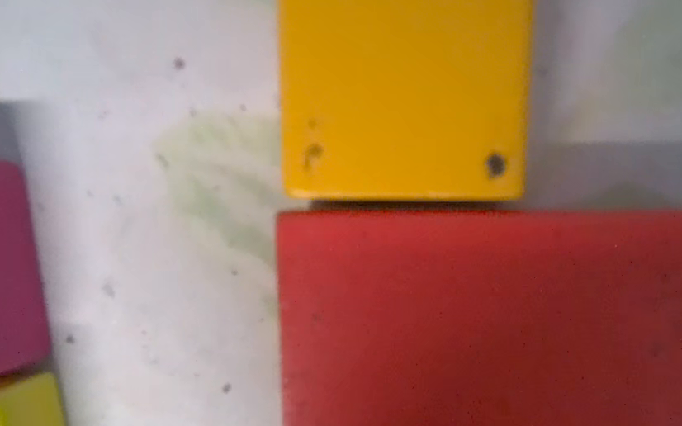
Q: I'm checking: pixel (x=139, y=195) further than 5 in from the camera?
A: No.
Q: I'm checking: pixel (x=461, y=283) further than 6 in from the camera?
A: No.
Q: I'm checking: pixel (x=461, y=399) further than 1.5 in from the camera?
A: Yes.
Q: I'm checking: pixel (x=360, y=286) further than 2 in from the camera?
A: Yes.
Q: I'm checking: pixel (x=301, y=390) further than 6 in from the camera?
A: No.
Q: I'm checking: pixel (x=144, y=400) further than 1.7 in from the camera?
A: Yes.
